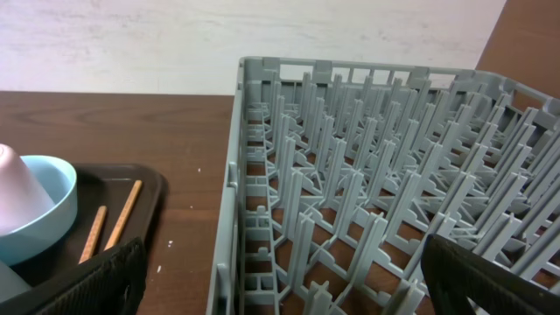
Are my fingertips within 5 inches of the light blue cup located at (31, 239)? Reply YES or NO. NO
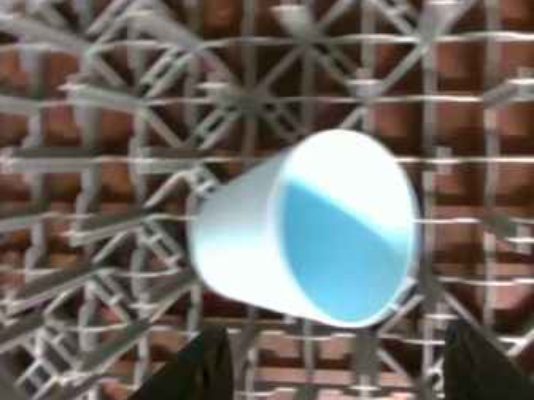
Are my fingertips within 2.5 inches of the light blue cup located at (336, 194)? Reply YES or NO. NO
